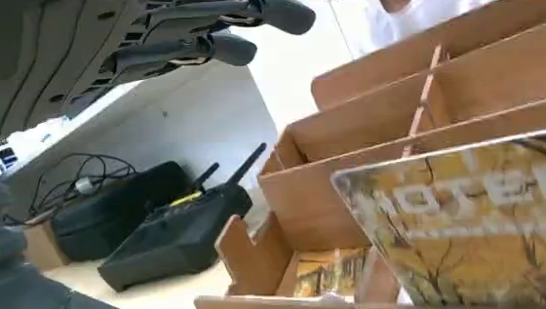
Prompt: Identify whichever of the spot at (361, 203) and the spot at (65, 261) lies farther from the camera.
Response: the spot at (65, 261)

Prompt: Of the spot at (102, 178) and the spot at (266, 288), which sits deeper in the scene?
Response: the spot at (102, 178)

Prompt: Compare the depth of the spot at (471, 56) and the spot at (91, 178). Which is farther?
Response: the spot at (91, 178)

Prompt: What's the camera's distance to the spot at (327, 196)? Report lengths in inches.
Response: 8.6 inches

Prompt: Length of the straight line joining the spot at (102, 178) and the spot at (91, 178)? Report lengths in inches.
Response: 1.6 inches

Prompt: Quick check: how far is the spot at (266, 288) from the spot at (327, 196)? Report lengths in inches.
Response: 2.5 inches

